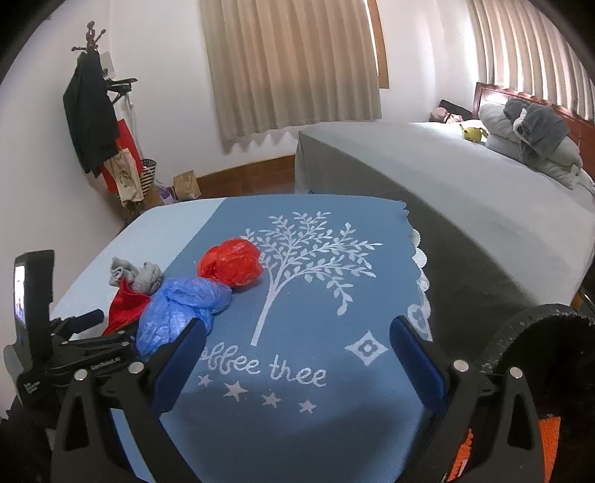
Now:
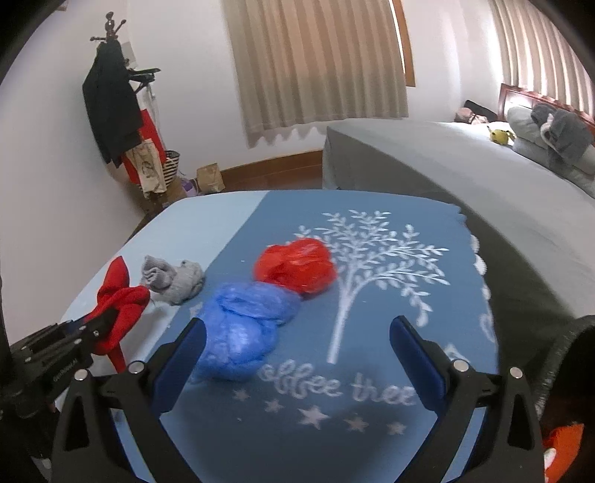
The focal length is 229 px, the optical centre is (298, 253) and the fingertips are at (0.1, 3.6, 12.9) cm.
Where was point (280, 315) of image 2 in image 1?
[213, 304]
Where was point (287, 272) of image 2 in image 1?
[218, 268]
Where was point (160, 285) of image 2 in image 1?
[124, 282]
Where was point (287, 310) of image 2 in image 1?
[219, 301]
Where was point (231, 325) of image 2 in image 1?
[173, 312]
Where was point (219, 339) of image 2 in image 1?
[163, 323]
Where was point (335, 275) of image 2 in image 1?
[264, 270]
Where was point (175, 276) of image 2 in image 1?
[137, 275]
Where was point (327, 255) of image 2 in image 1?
[254, 252]
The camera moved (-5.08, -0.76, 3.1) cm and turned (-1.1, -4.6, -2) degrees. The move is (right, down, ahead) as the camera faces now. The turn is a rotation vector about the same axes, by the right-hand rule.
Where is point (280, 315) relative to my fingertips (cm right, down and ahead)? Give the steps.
Match in image 1: (213, 304)
Lens distortion: too large to triangulate
Estimated depth ≈ 17.4 cm
Right of the camera = (x - centre x) × depth / focal length = (280 - 298) × 17.4 / 229 = -1.4 cm
Down from the camera = (y - centre y) × depth / focal length = (315 - 253) × 17.4 / 229 = 4.7 cm
Offset = (right, down, depth) - fingertips = (-1.4, 4.7, 17.4) - (0.1, 3.6, 12.9) = (-1.5, 1.1, 4.5) cm
Would closing now pinch that exact spot? no
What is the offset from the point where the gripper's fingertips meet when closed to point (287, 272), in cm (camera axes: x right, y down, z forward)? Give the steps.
Match in image 1: (218, 268)
Lens distortion: too large to triangulate
Estimated depth ≈ 18.7 cm
Right of the camera = (x - centre x) × depth / focal length = (287 - 298) × 18.7 / 229 = -0.9 cm
Down from the camera = (y - centre y) × depth / focal length = (272 - 253) × 18.7 / 229 = 1.6 cm
Offset = (right, down, depth) - fingertips = (-0.9, 1.6, 18.7) - (0.1, 3.6, 12.9) = (-1.0, -2.0, 5.8) cm
Would closing now pinch that exact spot? no
